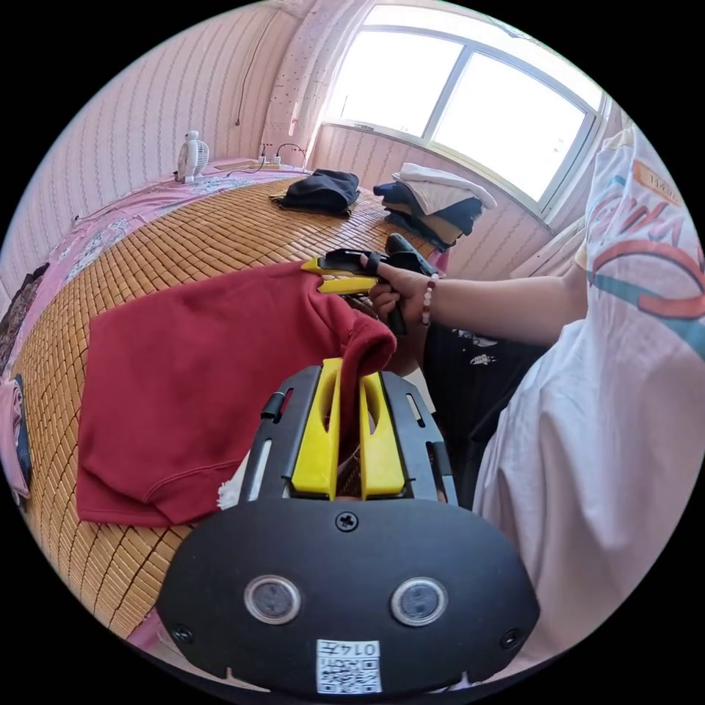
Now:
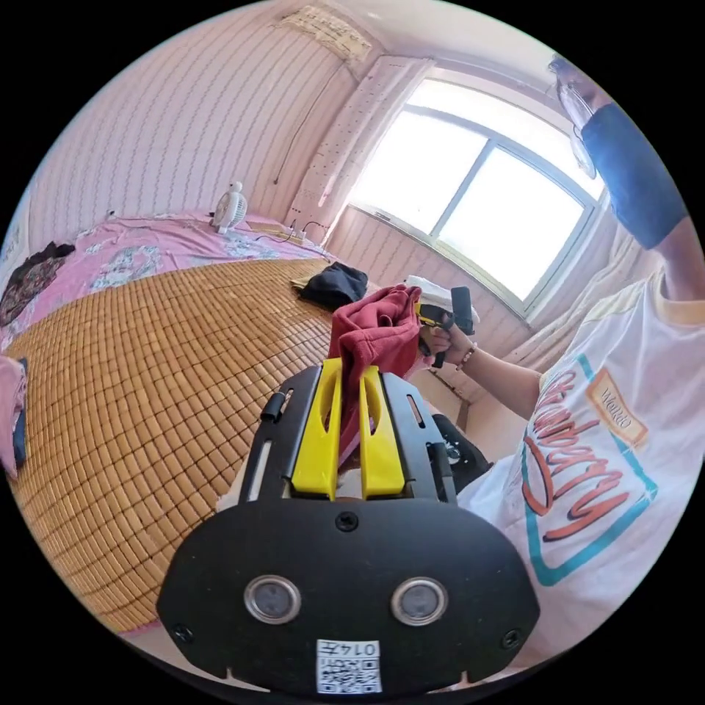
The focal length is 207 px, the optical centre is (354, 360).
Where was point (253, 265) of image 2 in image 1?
[226, 195]
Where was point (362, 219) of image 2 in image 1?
[342, 134]
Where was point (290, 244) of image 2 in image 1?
[265, 171]
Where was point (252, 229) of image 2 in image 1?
[222, 170]
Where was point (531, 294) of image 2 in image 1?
[545, 195]
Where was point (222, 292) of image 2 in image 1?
[193, 224]
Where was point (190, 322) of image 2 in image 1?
[160, 258]
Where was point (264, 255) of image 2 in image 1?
[237, 185]
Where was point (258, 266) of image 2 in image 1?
[231, 195]
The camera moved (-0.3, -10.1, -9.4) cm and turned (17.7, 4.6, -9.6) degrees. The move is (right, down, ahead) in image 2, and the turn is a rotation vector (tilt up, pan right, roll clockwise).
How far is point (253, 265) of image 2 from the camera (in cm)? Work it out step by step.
Same point in image 1: (226, 195)
Lens distortion: too large to triangulate
Depth: about 75.3 cm
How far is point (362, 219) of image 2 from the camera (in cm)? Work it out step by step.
Same point in image 1: (342, 134)
Lens distortion: too large to triangulate
Depth: about 148.2 cm
